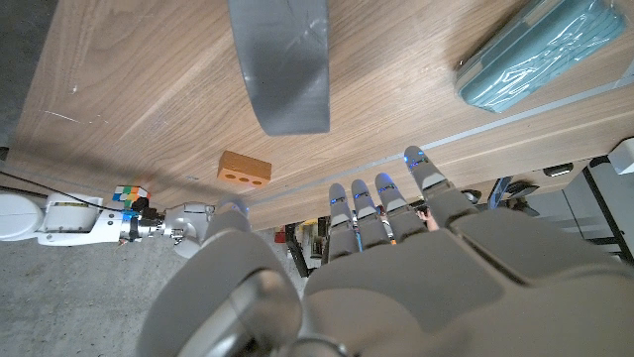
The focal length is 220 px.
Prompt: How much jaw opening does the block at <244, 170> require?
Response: 5.9 cm

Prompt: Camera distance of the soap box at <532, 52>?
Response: 21.2 cm

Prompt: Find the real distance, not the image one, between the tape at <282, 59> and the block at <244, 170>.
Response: 35.3 cm

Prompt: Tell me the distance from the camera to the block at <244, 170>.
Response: 45.0 cm

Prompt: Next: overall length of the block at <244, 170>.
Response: 10.3 cm

